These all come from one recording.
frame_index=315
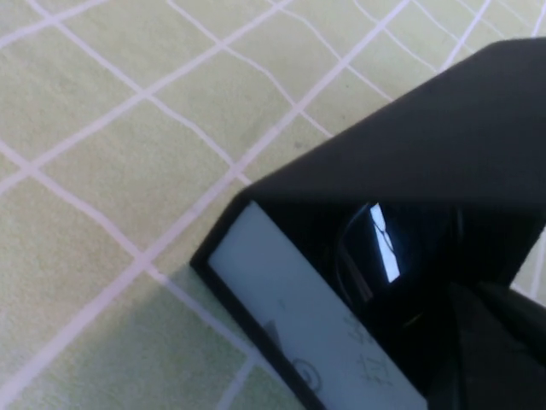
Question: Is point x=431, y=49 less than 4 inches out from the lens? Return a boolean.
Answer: False

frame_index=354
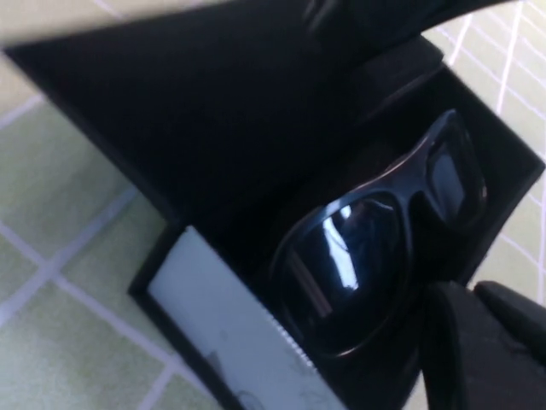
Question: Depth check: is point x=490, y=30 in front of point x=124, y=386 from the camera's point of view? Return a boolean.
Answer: False

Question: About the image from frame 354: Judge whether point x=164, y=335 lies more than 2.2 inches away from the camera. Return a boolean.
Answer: True

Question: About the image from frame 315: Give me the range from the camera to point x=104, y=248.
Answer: 5.2 inches.

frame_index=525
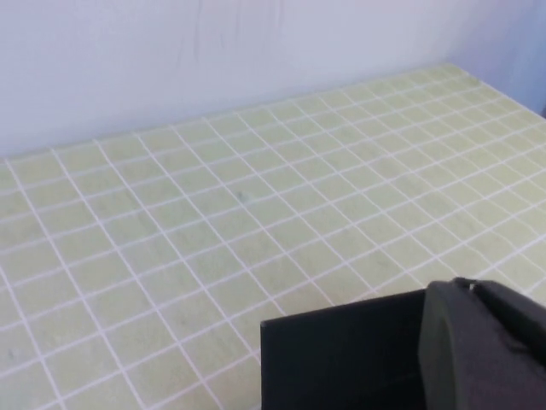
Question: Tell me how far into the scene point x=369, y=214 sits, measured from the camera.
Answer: 22.5 inches.

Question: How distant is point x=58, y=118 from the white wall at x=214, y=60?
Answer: 7.9 inches.

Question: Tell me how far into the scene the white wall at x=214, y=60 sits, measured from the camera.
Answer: 25.5 inches.

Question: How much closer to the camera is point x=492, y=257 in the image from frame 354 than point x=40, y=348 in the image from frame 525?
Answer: 7.6 inches.

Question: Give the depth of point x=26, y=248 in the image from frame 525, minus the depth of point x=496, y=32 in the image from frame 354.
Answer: 4.0 inches.

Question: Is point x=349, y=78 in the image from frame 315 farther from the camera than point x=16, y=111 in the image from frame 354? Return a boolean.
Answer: True

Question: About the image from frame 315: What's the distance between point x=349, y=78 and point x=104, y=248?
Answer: 5.3 inches.

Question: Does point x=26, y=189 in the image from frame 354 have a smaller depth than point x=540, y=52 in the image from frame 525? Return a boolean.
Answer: True

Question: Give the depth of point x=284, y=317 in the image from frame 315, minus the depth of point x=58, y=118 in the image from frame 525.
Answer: -17.5 inches.

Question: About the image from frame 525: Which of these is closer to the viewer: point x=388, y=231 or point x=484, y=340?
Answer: Point x=484, y=340.

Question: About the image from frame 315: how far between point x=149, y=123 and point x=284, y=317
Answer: 3.0 inches.

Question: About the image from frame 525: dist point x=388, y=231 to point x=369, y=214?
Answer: 1.2 inches.

